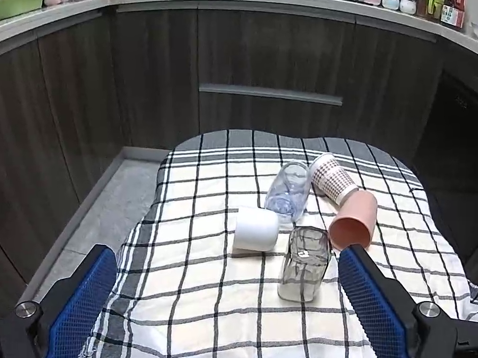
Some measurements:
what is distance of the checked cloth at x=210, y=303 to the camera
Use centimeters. ~38.2 centimeters
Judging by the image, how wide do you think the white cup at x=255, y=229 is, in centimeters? ~6.4 centimeters
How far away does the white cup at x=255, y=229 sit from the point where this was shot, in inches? ~16.9 inches
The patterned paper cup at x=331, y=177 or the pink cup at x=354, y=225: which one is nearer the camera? the pink cup
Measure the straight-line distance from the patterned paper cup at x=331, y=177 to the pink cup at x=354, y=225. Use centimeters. ~11.7 centimeters
